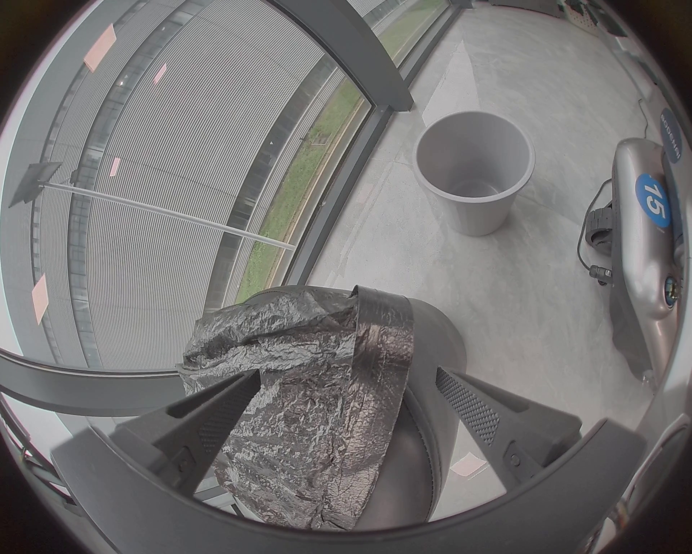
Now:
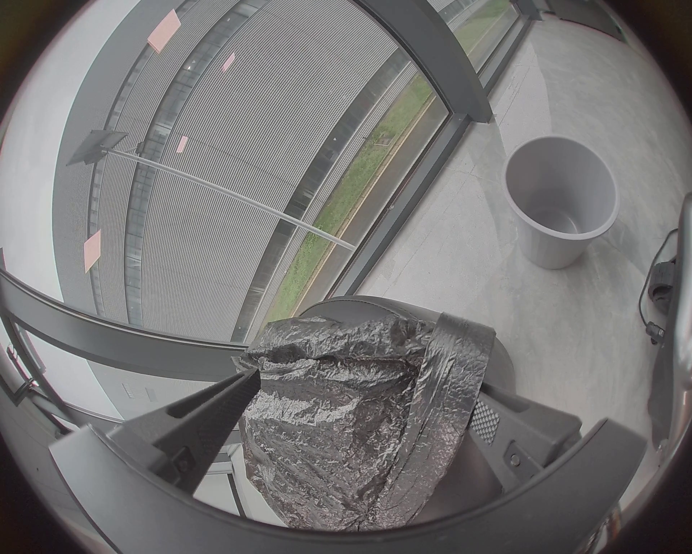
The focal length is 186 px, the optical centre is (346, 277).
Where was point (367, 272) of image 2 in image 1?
[309, 270]
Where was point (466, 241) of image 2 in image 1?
[396, 225]
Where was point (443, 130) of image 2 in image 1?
[367, 123]
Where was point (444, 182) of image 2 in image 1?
[371, 173]
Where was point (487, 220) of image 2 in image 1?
[413, 202]
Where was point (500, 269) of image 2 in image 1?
[430, 245]
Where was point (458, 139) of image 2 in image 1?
[381, 130]
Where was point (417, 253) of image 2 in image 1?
[353, 243]
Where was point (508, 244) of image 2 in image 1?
[435, 221]
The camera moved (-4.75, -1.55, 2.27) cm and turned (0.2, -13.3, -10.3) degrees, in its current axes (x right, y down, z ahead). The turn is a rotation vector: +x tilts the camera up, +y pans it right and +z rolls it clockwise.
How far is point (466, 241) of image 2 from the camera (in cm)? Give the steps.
In image 1: (396, 225)
Lens distortion: too large to triangulate
Depth by eye ≈ 49.8 cm
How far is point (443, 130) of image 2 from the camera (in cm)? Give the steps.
In image 1: (367, 123)
Lens distortion: too large to triangulate
Depth by eye ≈ 57.7 cm
